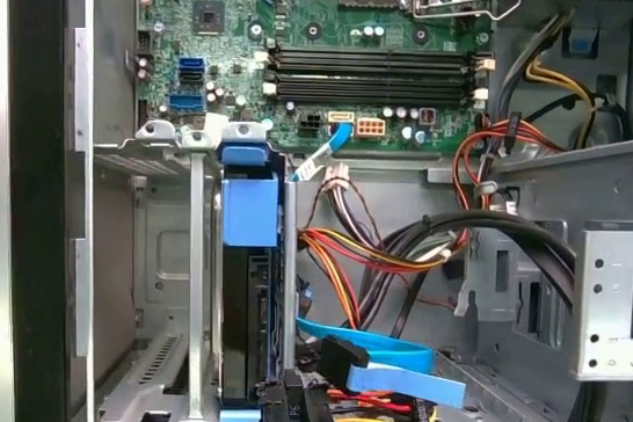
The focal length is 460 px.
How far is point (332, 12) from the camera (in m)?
0.31
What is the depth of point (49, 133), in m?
0.16
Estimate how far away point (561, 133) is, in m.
0.33
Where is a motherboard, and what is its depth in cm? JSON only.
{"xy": [297, 43], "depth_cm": 31.5}
